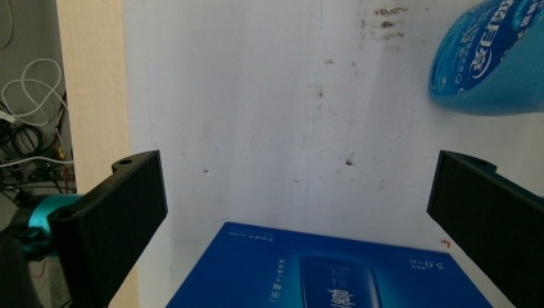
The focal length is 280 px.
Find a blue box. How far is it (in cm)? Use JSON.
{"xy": [267, 267], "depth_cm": 24.3}
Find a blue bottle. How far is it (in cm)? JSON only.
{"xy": [486, 82], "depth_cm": 17.7}
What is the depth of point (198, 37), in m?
0.28
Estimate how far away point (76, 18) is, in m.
0.32
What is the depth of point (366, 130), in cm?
27.9
